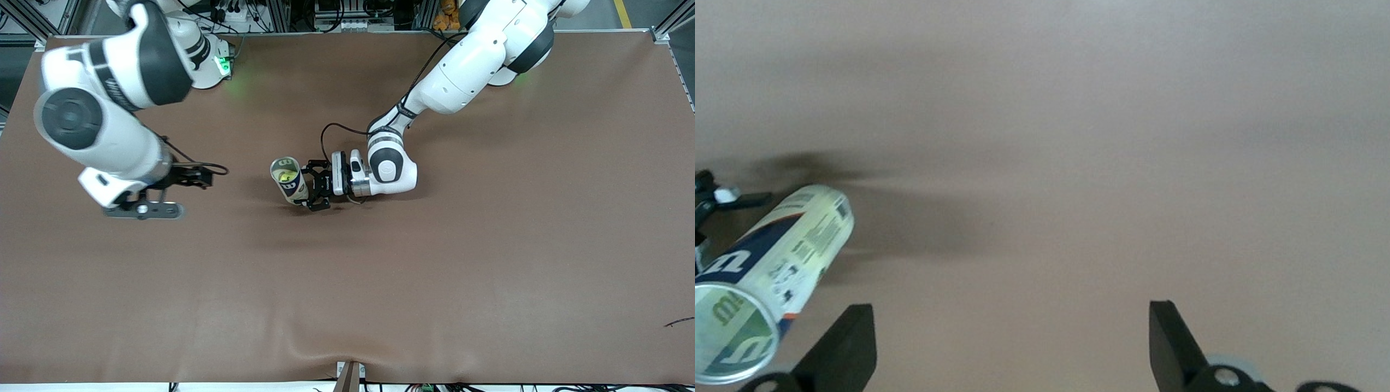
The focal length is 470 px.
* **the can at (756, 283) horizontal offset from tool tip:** 18.6cm left
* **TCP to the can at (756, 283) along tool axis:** 15.2cm
